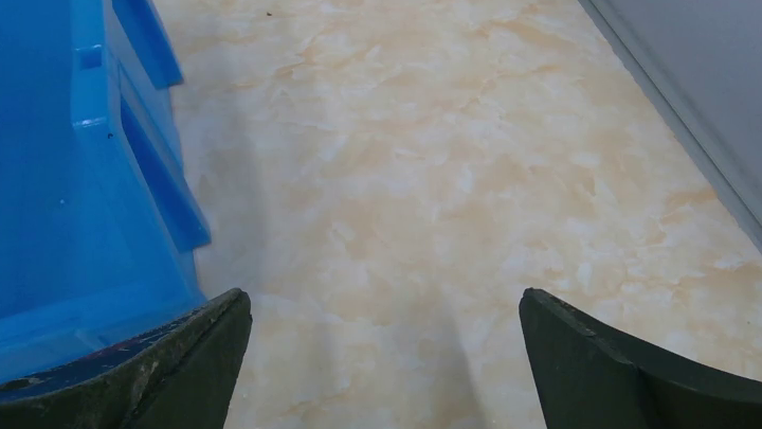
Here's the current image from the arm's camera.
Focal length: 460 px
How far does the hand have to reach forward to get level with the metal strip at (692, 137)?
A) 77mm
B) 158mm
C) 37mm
B) 158mm
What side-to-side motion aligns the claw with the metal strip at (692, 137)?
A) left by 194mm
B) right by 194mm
B) right by 194mm
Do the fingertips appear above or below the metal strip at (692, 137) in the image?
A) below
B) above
A) below
